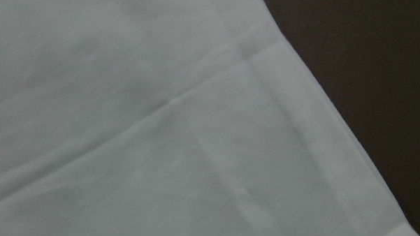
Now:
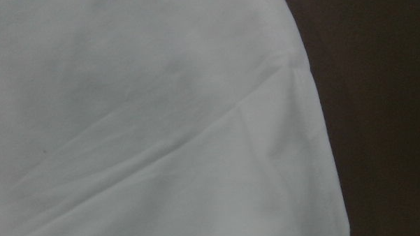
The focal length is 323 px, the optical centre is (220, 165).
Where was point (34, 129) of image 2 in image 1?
out of view
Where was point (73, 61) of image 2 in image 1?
out of view
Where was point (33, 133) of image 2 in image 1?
out of view
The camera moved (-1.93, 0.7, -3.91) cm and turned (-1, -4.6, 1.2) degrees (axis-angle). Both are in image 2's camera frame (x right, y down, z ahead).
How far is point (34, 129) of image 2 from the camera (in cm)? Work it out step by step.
Match in image 1: out of view, so can't triangulate
Depth by eye ≈ 21.0 cm
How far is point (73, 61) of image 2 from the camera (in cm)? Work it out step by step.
Match in image 1: out of view, so can't triangulate
Depth by eye ≈ 20.8 cm
